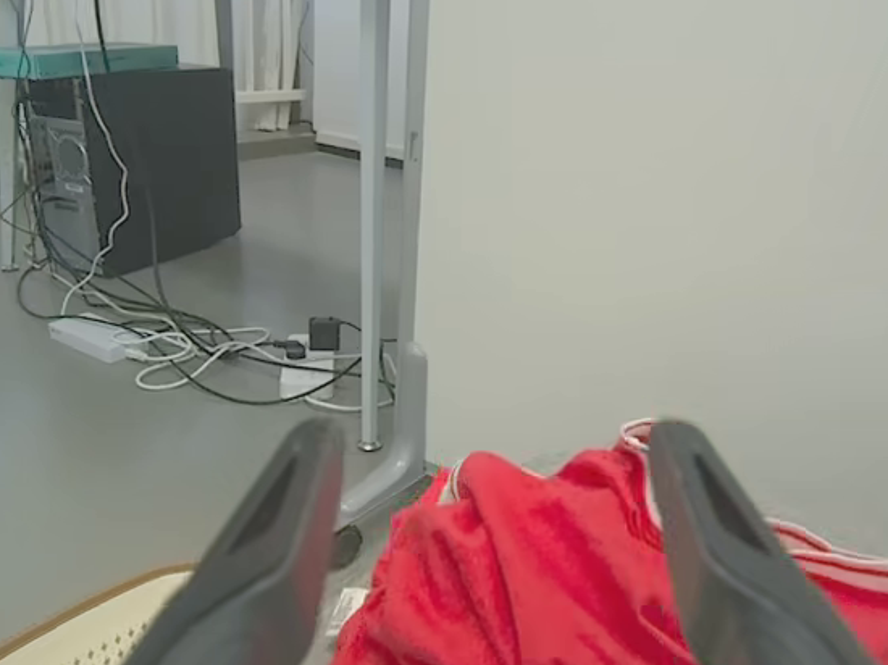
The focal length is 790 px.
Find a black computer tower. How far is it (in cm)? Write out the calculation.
Position in the image: (167, 107)
Edge pixels: (30, 179), (236, 165)
Size in the image = √((236 - 30)² + (179 - 165)²) = 206 px
True size ≈ 46.9 cm
Depth = focal length · true size / size in the image = 790 · 46.9 / 206 = 179.9 cm
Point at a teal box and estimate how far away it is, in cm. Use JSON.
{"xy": [44, 62], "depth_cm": 155.5}
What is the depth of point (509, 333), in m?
0.958
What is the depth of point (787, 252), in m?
0.754
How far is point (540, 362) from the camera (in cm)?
94.8
